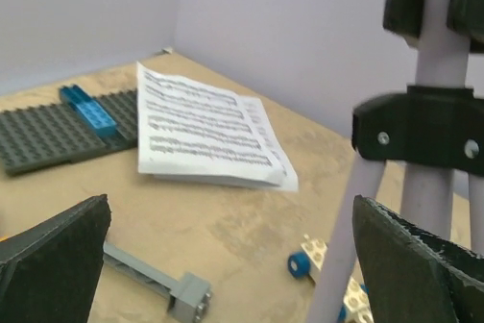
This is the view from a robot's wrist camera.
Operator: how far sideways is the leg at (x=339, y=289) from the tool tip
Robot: 4.6 cm to the right, more or less.
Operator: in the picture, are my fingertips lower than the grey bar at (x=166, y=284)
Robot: No.
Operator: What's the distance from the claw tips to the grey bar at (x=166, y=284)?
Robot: Roughly 28.6 cm.
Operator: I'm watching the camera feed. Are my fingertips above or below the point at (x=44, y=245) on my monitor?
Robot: The fingertips appear above the point at (x=44, y=245) in the image.
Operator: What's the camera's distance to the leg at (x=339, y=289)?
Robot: Close to 17.8 cm.
